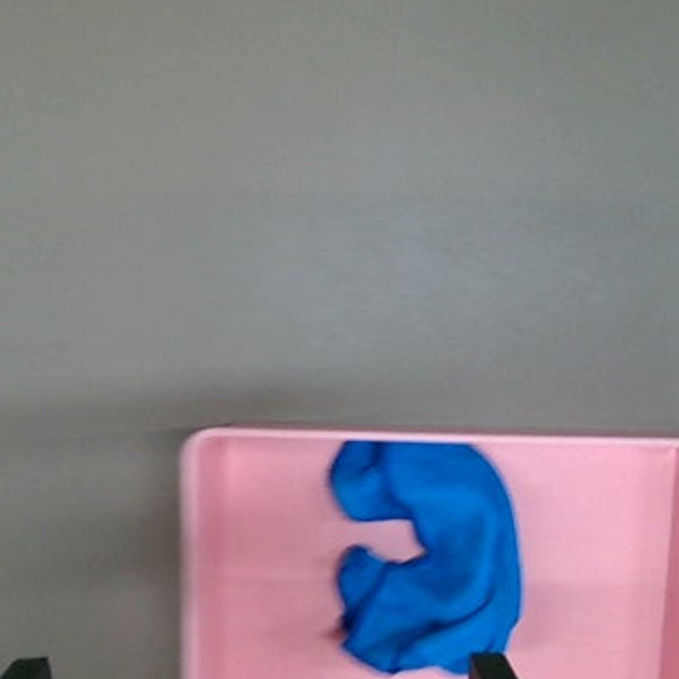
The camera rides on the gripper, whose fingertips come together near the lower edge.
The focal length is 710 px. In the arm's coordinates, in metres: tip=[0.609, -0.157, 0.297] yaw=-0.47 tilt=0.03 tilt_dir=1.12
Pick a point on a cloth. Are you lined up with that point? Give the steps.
Cloth: pixel (442, 607)
Going straight down, the gripper lands at: (287, 461)
Error right in the picture ~ 0.094 m
Error up in the picture ~ -0.085 m
Picture right, in the arm's axes = (cos(yaw), sin(yaw)) = (cos(-0.47), sin(-0.47)) = (0.892, -0.453)
Picture up, in the arm's axes = (-sin(yaw), cos(yaw)) = (0.453, 0.892)
Move = error right * picture right + error up * picture up = 0.094 * (0.892, -0.453) + (-0.085) * (0.453, 0.892) = (0.045, -0.118) m
Target = tip + move = (0.609, -0.157) + (0.045, -0.118) = (0.654, -0.275) m
Distance to move = sqrt(0.045**2 + (-0.118)**2) = 0.126 m
Lined up (within 0.02 m)? 0.126 >= 0.02, so no
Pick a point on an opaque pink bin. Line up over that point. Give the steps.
Opaque pink bin: pixel (643, 645)
Going straight down, the gripper lands at: (287, 461)
Error right in the picture ~ 0.245 m
Error up in the picture ~ -0.135 m
Picture right, in the arm's axes = (cos(yaw), sin(yaw)) = (cos(-0.47), sin(-0.47)) = (0.892, -0.453)
Picture up, in the arm's axes = (-sin(yaw), cos(yaw)) = (0.453, 0.892)
Move = error right * picture right + error up * picture up = 0.245 * (0.892, -0.453) + (-0.135) * (0.453, 0.892) = (0.157, -0.231) m
Target = tip + move = (0.609, -0.157) + (0.157, -0.231) = (0.766, -0.388) m
Distance to move = sqrt(0.157**2 + (-0.231)**2) = 0.279 m
Already lined up (within 0.02 m)? 0.279 >= 0.02, so no
